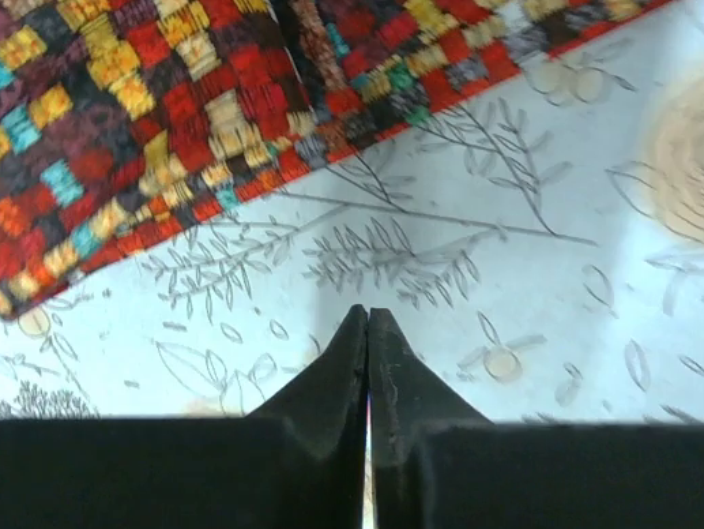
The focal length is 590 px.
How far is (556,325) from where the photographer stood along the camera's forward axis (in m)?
0.154

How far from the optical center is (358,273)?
164 millimetres

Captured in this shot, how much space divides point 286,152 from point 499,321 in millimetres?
72

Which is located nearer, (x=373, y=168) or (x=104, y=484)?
(x=104, y=484)

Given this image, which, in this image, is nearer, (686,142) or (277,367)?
(686,142)

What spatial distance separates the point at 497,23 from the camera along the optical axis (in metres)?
0.131

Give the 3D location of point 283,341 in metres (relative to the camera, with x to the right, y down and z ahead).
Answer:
(-0.020, 0.023, 0.176)

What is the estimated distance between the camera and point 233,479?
32 millimetres

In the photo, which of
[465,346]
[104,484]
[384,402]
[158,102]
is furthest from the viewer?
[465,346]

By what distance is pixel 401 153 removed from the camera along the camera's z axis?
0.496ft

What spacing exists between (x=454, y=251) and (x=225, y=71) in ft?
0.253

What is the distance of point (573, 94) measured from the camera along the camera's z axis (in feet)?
0.449

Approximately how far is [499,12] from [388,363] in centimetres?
8.4

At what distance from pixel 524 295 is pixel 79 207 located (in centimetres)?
10.7

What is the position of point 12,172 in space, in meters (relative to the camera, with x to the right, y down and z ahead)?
(-0.064, -0.018, 0.113)

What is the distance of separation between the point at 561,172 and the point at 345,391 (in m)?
0.085

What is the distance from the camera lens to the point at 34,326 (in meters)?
0.199

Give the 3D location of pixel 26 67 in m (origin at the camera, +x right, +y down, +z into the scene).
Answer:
(-0.060, -0.036, 0.109)

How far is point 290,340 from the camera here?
175 millimetres

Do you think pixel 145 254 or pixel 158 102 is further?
pixel 145 254

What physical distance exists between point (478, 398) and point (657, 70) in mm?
96

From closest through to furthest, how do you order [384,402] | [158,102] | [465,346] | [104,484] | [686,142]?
[104,484] < [384,402] < [158,102] < [686,142] < [465,346]

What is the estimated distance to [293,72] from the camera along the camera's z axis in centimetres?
11.4
